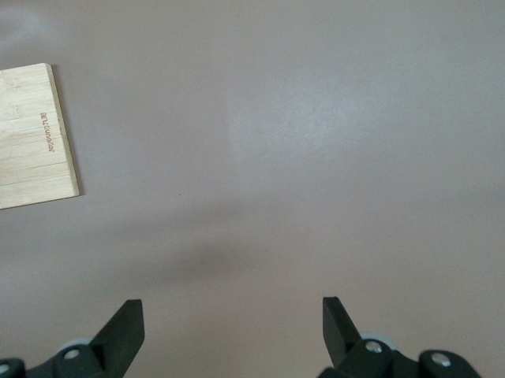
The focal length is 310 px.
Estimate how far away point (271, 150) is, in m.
0.55
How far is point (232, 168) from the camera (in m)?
0.55
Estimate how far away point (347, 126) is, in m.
0.54
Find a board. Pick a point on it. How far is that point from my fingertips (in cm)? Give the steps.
Where the fingertips would meet: at (234, 301), depth ≈ 16.4 cm
Board: at (37, 173), depth ≈ 53.2 cm
Ahead = object depth − fingertip depth = 53.2 − 16.4 = 36.8 cm
Right of the fingertips ≈ -37.1 cm
Down from the fingertips ≈ -8.9 cm
Total distance = √(ahead² + right² + down²) = √(36.8² + (-37.1)² + (-8.9)²) = 53.0 cm
